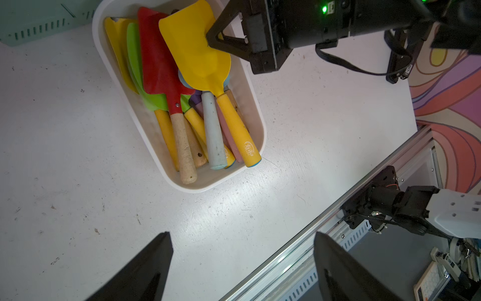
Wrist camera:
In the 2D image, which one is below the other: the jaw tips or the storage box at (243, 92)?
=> The jaw tips appear below the storage box at (243, 92) in the 2D image.
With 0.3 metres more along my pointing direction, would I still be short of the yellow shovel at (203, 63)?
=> Nope
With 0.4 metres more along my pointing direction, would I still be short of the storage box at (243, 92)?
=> Nope
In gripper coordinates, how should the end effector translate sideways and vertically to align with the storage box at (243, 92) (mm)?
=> Go 3 millimetres to the right and 40 millimetres up.
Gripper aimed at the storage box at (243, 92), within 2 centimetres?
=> Nope
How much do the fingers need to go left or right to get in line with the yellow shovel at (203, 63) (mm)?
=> From here, 50 millimetres to the left.
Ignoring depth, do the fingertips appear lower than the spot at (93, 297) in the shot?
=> Nope.
